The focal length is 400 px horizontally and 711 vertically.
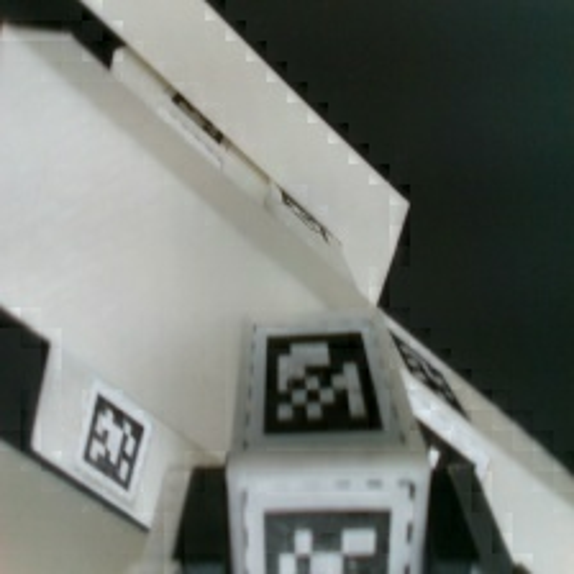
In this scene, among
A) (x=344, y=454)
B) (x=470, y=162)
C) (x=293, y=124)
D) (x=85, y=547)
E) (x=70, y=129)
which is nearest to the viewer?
(x=344, y=454)

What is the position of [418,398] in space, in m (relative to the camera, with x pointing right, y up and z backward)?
(0.032, -0.016, -0.101)

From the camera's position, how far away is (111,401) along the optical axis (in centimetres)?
16.8

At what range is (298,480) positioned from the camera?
6.2 cm

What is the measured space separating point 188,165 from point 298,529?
57 millimetres

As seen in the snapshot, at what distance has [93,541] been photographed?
0.12m

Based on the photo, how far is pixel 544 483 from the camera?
0.11m

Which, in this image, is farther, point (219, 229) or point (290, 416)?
point (219, 229)

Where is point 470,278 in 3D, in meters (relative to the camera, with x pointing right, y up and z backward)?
(0.086, 0.001, -0.196)

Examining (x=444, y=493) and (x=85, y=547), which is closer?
(x=444, y=493)

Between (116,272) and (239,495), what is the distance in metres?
0.05

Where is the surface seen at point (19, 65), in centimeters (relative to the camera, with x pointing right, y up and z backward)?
(-5.5, 2.5, -8.1)

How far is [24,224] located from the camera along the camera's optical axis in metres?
0.09

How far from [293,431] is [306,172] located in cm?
10.8

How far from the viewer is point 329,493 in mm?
62

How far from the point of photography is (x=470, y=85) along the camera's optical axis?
0.598 feet

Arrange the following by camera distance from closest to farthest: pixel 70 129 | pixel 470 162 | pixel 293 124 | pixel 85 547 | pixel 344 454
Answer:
1. pixel 344 454
2. pixel 70 129
3. pixel 85 547
4. pixel 293 124
5. pixel 470 162

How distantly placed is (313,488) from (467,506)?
0.094 feet

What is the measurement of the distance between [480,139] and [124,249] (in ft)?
0.53

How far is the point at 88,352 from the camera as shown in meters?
0.09

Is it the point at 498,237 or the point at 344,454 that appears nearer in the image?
the point at 344,454

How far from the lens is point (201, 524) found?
0.07m

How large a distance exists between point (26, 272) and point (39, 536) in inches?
1.92
